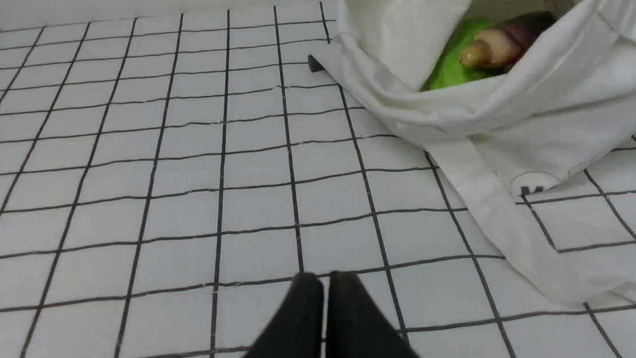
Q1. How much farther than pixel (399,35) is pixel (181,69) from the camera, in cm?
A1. about 10.0 centimeters

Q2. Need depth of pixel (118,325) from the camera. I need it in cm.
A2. about 26.5 centimeters

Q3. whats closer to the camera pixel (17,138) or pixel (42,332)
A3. pixel (42,332)

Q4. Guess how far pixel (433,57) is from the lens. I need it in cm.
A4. about 34.8 centimeters

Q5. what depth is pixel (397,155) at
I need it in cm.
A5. about 35.6 centimeters

